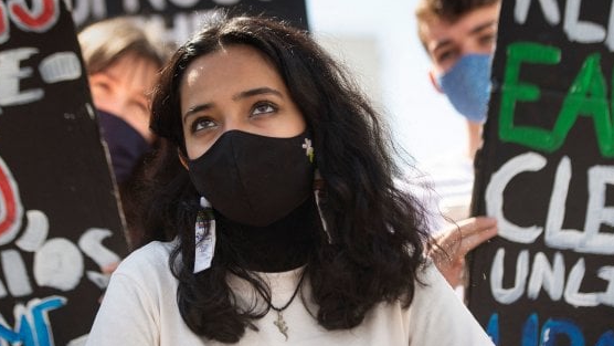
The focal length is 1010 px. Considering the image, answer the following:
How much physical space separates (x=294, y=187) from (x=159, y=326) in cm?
38

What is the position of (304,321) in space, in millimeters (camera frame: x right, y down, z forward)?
(-5, 281, 1909)

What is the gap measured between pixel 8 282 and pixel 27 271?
5 centimetres

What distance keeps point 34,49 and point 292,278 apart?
1.06 metres

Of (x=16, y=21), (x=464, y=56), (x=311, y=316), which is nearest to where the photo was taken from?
(x=311, y=316)

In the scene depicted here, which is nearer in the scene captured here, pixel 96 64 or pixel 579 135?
pixel 579 135

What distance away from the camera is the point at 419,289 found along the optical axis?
1969mm

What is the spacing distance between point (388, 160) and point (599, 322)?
2.64 ft

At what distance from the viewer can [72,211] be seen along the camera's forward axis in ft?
8.44

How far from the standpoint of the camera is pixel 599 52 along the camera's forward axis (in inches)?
103

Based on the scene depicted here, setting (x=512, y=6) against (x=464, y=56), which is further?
(x=464, y=56)

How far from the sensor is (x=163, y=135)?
2.22 m

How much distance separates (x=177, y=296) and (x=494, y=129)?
1066 millimetres

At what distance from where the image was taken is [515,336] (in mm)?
2568

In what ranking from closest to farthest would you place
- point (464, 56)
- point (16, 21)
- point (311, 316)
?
point (311, 316)
point (16, 21)
point (464, 56)

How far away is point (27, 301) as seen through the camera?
101 inches

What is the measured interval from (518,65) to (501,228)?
1.37ft

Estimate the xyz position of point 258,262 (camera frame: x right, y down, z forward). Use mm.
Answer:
(-95, 177, 1986)

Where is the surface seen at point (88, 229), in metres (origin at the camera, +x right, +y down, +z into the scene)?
(-0.56, 0.15, 2.59)

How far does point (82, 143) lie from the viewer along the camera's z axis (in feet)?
8.45

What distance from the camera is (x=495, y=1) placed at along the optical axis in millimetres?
3481

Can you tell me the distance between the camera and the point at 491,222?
8.38ft
